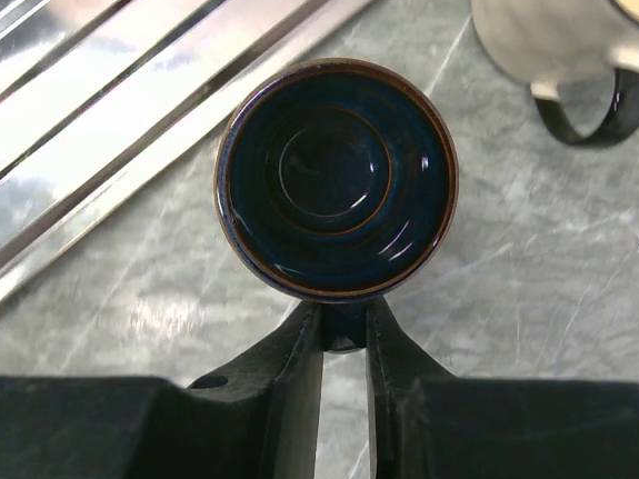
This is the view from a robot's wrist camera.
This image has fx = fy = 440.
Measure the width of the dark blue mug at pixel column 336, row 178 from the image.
6.5 centimetres
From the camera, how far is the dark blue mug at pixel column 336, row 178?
14.0 centimetres
